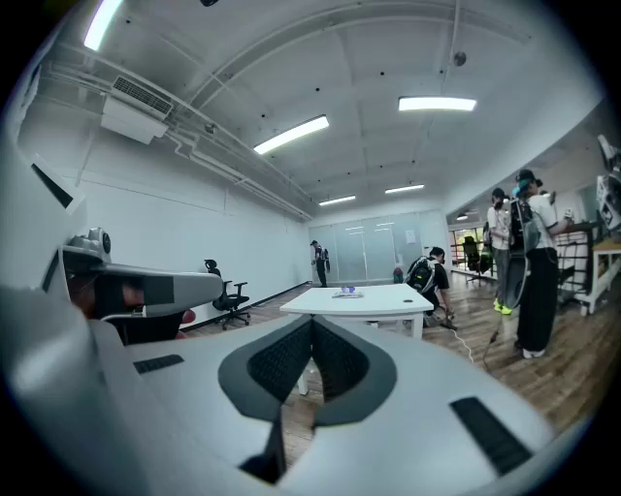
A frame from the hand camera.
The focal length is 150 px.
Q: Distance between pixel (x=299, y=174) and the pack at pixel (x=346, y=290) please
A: 4.26 m.
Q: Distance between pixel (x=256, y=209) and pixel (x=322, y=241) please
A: 2.96 m.
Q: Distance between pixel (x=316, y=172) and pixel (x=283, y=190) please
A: 1.21 m.
